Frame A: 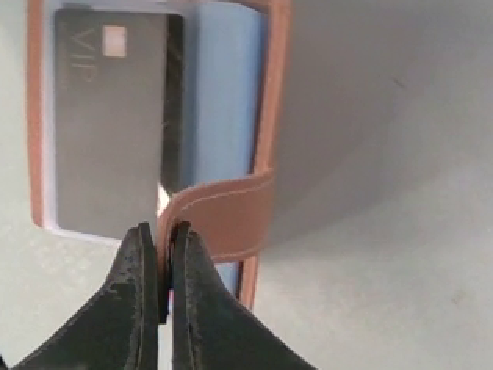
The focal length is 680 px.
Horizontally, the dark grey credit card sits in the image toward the left.
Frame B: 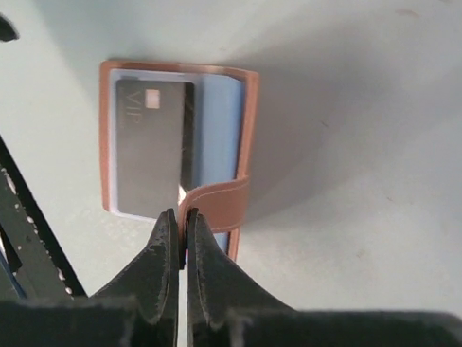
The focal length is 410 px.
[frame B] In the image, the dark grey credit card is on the left.
